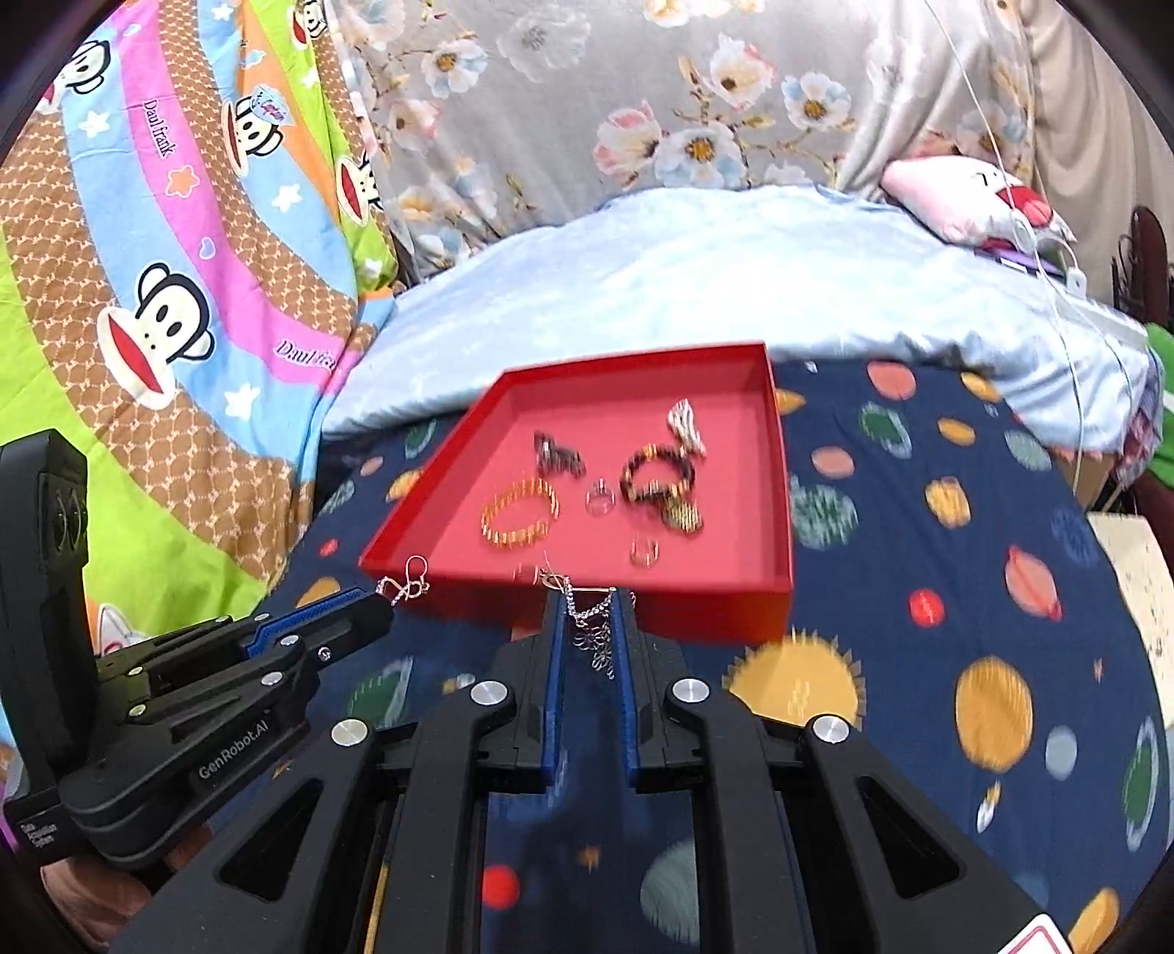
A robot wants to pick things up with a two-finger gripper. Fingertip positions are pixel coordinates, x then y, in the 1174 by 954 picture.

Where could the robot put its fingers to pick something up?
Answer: [[414, 473], [462, 468]]

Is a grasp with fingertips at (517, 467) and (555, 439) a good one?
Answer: No

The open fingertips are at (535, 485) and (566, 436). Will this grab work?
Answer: Yes

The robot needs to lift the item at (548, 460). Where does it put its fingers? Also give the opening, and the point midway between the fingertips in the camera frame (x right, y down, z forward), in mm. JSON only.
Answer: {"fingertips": [[528, 487], [583, 440]], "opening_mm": 64, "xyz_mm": [-26, -25, 355]}

